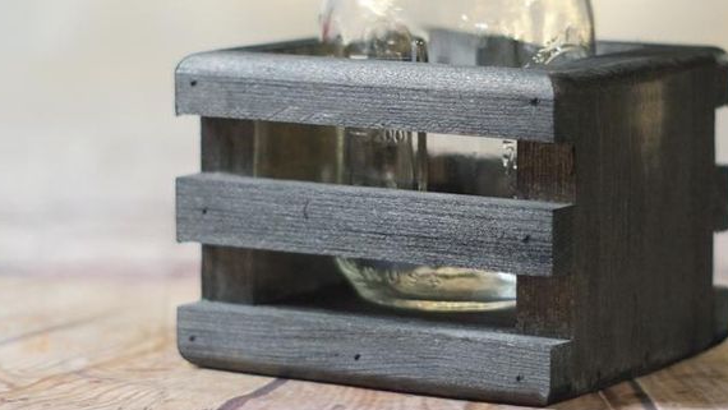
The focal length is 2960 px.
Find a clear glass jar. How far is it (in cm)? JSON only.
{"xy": [451, 10], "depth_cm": 84.1}
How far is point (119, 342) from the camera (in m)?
0.886
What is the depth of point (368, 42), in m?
0.850
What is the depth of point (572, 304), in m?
0.797
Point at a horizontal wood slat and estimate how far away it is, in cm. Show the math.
Position in the image: (372, 222)
Endpoints: (176, 207), (567, 242)
Span in pixels = sqrt((567 - 176)^2 + (242 - 207)^2) = 393 px
Actual span: about 10.8 cm
Depth = focal length * actual span / span in pixels = 2960 * 10.8 / 393 = 81.3 cm
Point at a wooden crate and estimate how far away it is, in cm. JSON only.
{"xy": [556, 229], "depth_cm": 78.9}
